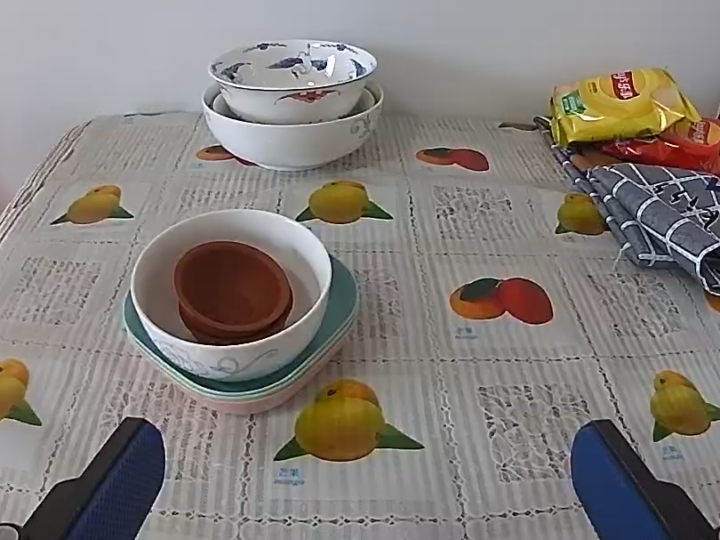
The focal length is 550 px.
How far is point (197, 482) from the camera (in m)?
0.287
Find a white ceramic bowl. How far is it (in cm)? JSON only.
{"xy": [300, 253], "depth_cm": 35.4}
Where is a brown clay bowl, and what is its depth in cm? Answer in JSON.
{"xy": [231, 288], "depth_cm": 33.3}
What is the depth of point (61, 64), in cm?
61.0
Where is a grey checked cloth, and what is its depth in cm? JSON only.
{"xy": [670, 216], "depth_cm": 43.5}
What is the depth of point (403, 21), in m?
0.633
